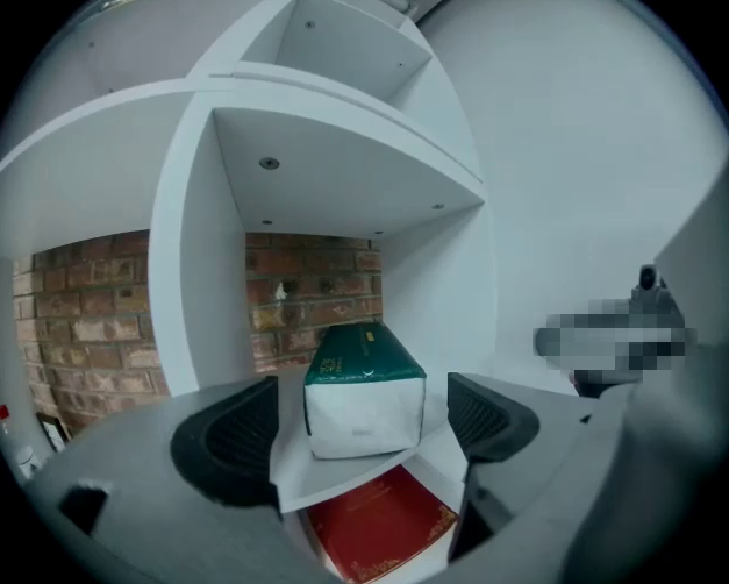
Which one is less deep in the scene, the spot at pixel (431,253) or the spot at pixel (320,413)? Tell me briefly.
That's the spot at pixel (320,413).
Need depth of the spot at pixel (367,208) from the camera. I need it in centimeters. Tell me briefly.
Somewhere near 20.6 cm.
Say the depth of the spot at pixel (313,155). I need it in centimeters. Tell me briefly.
10.4 cm from the camera.
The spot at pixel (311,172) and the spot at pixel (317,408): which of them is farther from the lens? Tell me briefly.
Farther: the spot at pixel (311,172)
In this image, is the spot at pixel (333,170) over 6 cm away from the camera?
Yes
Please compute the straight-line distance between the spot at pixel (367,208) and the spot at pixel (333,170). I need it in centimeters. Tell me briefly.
It's about 8.7 cm.
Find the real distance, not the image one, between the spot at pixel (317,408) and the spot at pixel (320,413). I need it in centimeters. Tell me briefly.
My estimate is 0.4 cm.
